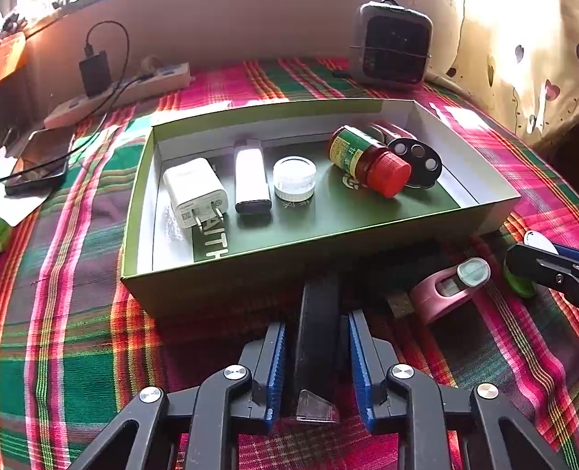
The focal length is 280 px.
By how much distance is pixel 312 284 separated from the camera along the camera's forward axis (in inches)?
4.50

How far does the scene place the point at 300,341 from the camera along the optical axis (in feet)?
0.32

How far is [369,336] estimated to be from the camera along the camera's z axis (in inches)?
3.72

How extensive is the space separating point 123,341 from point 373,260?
0.14 metres

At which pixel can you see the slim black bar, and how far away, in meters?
[315, 333], 0.100 meters

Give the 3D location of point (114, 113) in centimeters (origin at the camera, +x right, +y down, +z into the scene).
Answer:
(-25.0, -17.1, 31.6)

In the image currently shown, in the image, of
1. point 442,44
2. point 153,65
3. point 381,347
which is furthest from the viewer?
point 442,44

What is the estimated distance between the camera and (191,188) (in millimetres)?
160

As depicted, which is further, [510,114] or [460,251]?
[510,114]

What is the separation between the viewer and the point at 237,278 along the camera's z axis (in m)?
0.12

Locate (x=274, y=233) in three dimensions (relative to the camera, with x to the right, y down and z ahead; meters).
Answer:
(-0.009, -0.001, 0.166)

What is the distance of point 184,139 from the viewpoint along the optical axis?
0.689 feet

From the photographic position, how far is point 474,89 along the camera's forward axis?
1.544 feet

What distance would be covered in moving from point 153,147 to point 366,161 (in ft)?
0.52

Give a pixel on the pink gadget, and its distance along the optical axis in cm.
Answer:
(448, 289), 12.1 cm

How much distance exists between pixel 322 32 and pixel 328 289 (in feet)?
1.75

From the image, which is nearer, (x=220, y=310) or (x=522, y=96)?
(x=220, y=310)

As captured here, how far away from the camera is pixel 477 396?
5.5 centimetres

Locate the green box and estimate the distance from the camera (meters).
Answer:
[233, 275], 0.118 meters

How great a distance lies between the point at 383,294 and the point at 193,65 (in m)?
0.52
